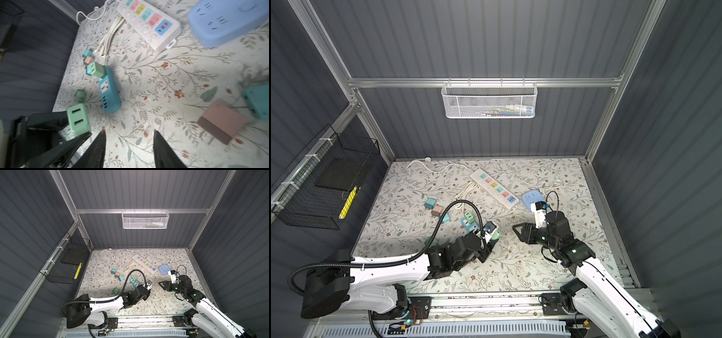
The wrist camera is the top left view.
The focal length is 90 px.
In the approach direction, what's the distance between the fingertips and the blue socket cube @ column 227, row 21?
0.123 m.
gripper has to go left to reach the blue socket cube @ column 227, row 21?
No.
